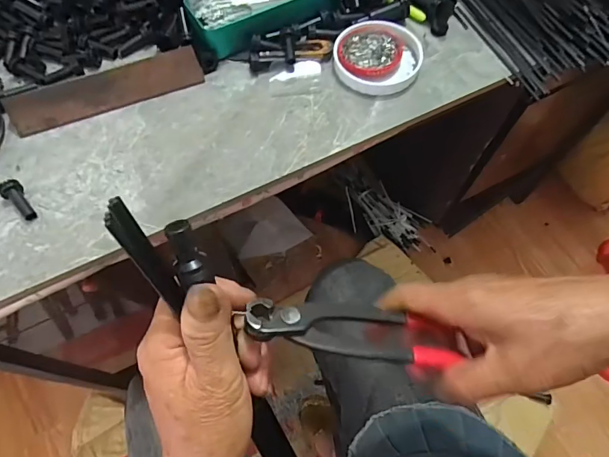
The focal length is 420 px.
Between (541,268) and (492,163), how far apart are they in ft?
1.725

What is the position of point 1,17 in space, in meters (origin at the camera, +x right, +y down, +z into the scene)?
(-0.340, -0.237, 0.470)

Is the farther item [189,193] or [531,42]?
[531,42]

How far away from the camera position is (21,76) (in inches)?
17.33

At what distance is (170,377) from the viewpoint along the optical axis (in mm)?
219

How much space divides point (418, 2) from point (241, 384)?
456mm

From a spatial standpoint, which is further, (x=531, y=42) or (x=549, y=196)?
(x=549, y=196)

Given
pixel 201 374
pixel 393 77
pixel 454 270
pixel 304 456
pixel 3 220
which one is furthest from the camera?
pixel 454 270

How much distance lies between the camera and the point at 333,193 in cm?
127.2

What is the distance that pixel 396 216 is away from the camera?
46.11 inches

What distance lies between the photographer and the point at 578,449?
100.8 centimetres

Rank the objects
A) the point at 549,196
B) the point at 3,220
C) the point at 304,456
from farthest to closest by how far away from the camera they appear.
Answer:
the point at 549,196 → the point at 304,456 → the point at 3,220

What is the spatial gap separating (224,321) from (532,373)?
161 millimetres

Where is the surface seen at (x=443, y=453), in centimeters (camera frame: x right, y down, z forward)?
(13.7, 22.0, 41.1)

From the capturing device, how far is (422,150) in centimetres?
100.1

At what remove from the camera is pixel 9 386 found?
41.37 inches

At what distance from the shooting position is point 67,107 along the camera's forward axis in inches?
16.18

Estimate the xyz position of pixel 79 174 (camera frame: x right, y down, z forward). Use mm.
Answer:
(-208, -50, 387)

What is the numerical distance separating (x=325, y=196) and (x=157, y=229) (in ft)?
3.078

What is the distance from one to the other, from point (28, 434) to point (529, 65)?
1261mm

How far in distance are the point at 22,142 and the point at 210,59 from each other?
201 millimetres

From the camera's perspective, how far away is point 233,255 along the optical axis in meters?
1.160

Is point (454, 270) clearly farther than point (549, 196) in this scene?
No
